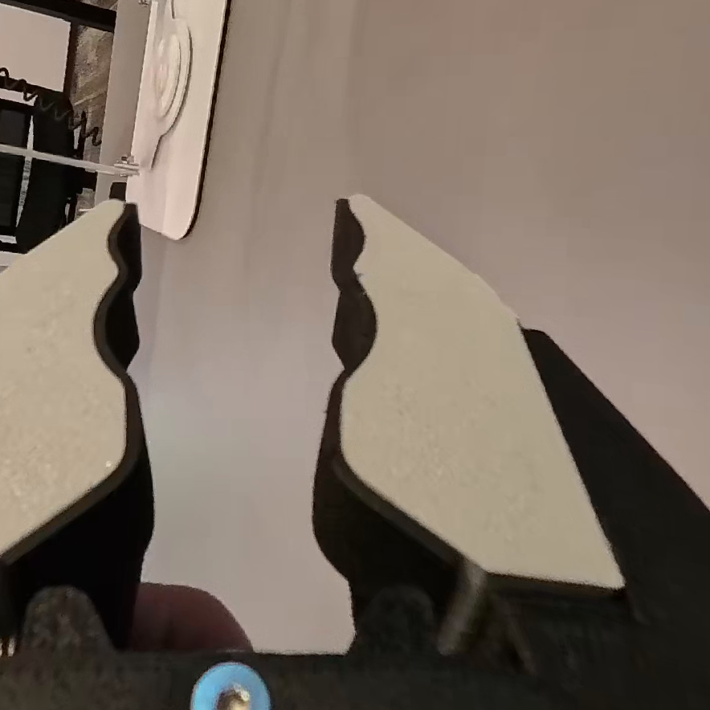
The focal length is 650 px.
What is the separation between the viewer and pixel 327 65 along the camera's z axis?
28.4cm

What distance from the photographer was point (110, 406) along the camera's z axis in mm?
77

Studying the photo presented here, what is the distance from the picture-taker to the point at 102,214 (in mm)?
109

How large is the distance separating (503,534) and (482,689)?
0.70 inches

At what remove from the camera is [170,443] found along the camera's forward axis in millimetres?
430

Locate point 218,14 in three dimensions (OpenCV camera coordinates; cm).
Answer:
(-8.7, -21.8, 37.5)

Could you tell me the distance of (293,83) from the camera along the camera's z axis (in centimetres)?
30.7

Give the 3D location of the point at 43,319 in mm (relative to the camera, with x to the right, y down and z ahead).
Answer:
(-45, -5, 86)

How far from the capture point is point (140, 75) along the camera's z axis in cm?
51.6

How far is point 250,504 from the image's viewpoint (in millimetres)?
334

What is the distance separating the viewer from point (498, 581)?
0.069 meters

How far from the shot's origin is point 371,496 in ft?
0.239

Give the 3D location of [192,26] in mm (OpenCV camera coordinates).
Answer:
(-114, -232, 412)
